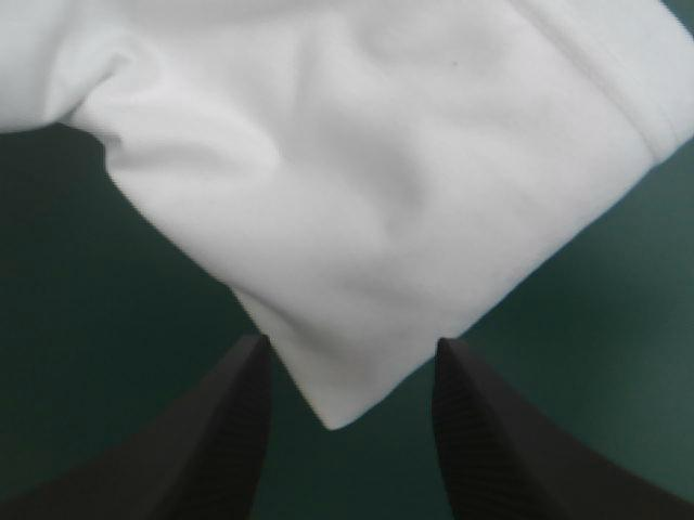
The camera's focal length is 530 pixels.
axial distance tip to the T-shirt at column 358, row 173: 1.8 inches
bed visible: no
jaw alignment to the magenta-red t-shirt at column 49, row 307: can't see any magenta-red t-shirt
